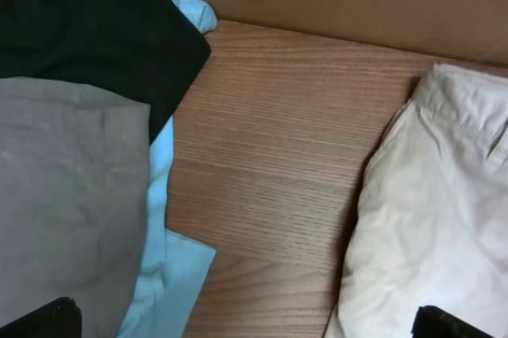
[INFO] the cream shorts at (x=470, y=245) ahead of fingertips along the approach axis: 226 millimetres
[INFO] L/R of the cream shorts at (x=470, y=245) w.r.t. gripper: Right
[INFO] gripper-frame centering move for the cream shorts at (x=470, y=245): Right: 227 millimetres / down: 131 millimetres
